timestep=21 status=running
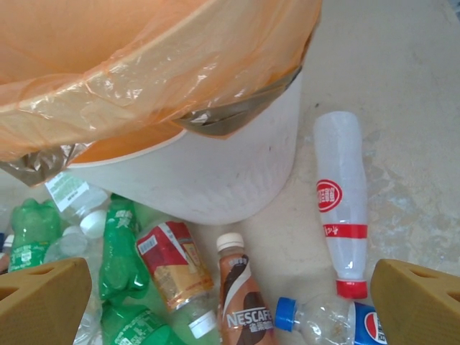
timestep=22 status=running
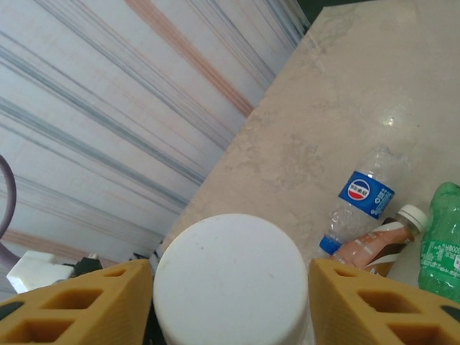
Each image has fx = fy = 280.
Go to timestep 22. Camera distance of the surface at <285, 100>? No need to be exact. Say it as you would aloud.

Six hundred nineteen millimetres.

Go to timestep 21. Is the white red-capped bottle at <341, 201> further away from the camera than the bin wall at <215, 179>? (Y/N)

Y.

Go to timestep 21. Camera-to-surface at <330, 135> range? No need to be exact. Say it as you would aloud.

Three hundred twenty-six millimetres.

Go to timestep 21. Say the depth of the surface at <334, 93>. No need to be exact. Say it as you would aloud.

Four hundred seven millimetres.

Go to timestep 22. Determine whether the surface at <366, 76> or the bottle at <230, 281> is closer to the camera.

The bottle at <230, 281>.

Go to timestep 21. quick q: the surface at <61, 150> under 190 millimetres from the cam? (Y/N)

Y.

